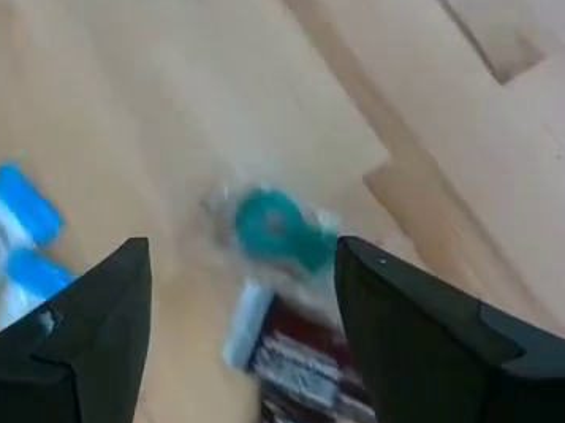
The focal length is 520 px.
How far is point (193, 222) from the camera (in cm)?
19.9
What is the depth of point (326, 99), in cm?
18.8
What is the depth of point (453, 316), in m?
0.072
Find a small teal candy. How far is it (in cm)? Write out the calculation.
Location: (279, 238)
Opposite edges: (277, 260), (293, 200)
Span in the image = sqrt((293 - 277)^2 + (260 - 200)^2) = 62 px
True span: about 2.3 cm
Depth = focal length * true span / span in the image = 520 * 2.3 / 62 = 19.3 cm
